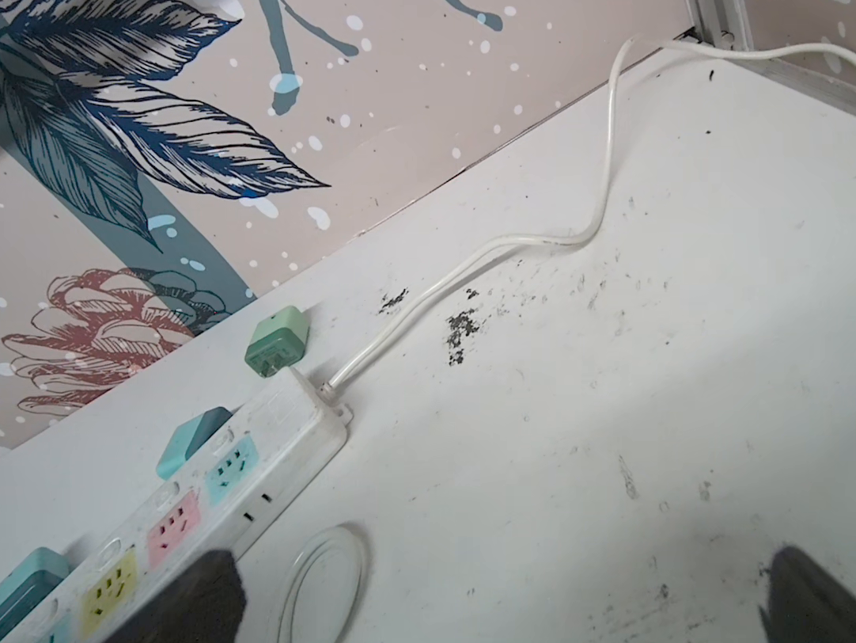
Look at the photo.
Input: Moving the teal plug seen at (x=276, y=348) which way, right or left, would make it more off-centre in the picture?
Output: Left
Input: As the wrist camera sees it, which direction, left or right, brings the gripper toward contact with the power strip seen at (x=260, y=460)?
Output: Left
